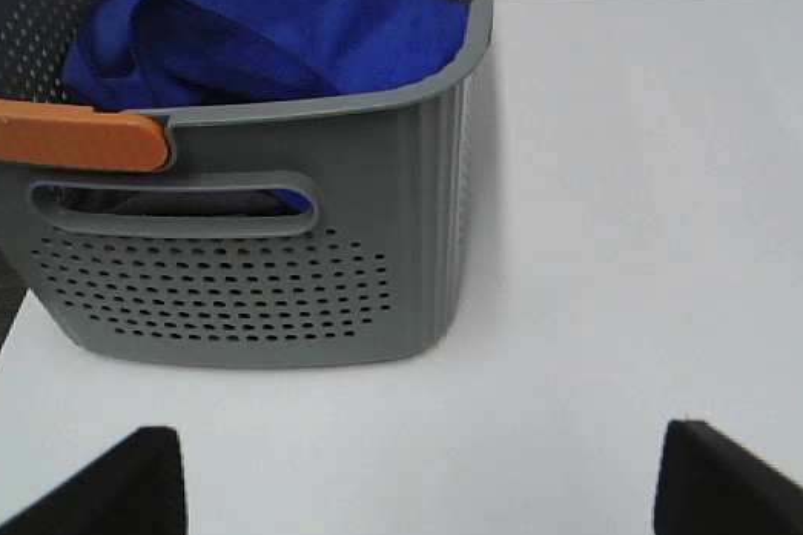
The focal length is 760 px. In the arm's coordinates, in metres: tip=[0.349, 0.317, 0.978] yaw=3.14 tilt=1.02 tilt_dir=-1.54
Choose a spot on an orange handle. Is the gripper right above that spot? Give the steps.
Orange handle: at (46, 134)
Going straight down, the gripper lands: below the image
Error right in the image ≈ -0.140 m
Error up in the image ≈ 0.168 m
Image right, in the arm's axes = (cos(yaw), sin(yaw)) = (cos(3.14), sin(3.14)) = (-1.000, 0.002)
Image up, in the arm's axes = (-sin(yaw), cos(yaw)) = (-0.002, -1.000)
Move = error right × image right + error up × image up = -0.140 × (-1.000, 0.002) + 0.168 × (-0.002, -1.000) = (0.140, -0.168) m
Target = tip + move = (0.349, 0.317) + (0.140, -0.168) = (0.489, 0.149) m
Distance to move = √(0.140² + (-0.168)²) = 0.219 m
Lined up (within 0.02 m)? 0.219 ≥ 0.02, so no
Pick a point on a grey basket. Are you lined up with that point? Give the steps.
Grey basket: at (240, 283)
Going straight down, the gripper lands: below the image
Error right in the image ≈ -0.089 m
Error up in the image ≈ 0.171 m
Image right, in the arm's axes = (cos(yaw), sin(yaw)) = (cos(3.14), sin(3.14)) = (-1.000, 0.002)
Image up, in the arm's axes = (-sin(yaw), cos(yaw)) = (-0.002, -1.000)
Move = error right × image right + error up × image up = -0.089 × (-1.000, 0.002) + 0.171 × (-0.002, -1.000) = (0.089, -0.171) m
Target = tip + move = (0.349, 0.317) + (0.089, -0.171) = (0.438, 0.146) m
Distance to move = √(0.089² + (-0.171)²) = 0.193 m
Lined up (within 0.02 m)? 0.193 ≥ 0.02, so no
